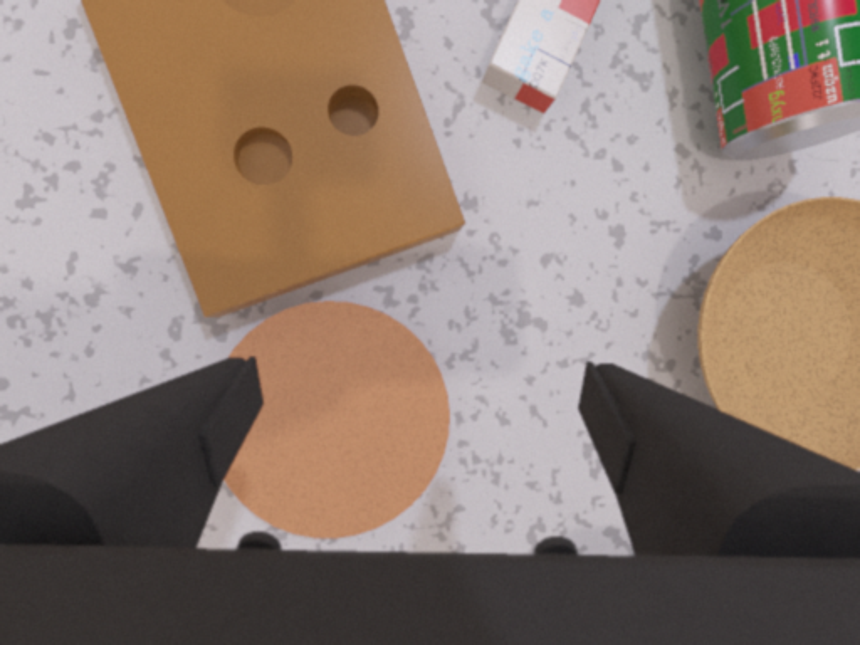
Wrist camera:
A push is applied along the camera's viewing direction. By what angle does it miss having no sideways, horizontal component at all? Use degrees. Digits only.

5

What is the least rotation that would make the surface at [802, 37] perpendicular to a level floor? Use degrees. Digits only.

54

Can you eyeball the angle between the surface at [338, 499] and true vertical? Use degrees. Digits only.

90

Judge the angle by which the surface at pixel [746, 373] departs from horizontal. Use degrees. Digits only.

0

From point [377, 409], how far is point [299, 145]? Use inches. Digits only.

4

